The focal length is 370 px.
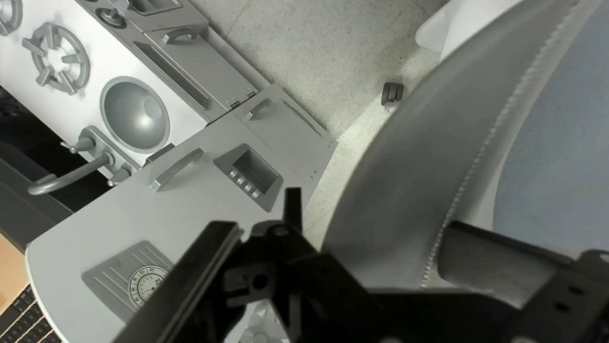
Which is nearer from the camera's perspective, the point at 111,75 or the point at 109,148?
the point at 111,75

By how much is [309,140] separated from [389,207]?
86.0 cm

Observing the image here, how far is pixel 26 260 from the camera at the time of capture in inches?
14.66

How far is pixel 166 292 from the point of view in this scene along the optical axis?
0.093 meters

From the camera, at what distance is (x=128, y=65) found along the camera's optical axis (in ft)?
2.336

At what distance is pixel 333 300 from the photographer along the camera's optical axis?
84mm

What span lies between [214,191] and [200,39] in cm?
49.5

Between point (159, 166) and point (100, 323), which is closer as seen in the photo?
point (100, 323)

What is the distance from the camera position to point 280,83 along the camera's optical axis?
1.108 m

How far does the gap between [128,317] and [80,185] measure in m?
0.509

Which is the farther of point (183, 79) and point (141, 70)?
point (183, 79)

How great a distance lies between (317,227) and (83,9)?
91.5cm

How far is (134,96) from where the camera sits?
2.488 feet

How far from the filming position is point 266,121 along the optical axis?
2.863 ft

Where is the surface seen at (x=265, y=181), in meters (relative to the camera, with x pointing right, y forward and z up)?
(-0.076, 0.731, -0.020)

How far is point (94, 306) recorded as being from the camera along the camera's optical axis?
387 mm

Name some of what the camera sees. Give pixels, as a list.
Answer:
- backrest [412,190]

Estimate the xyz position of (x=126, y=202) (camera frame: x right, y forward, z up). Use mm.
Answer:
(-233, 486, -40)
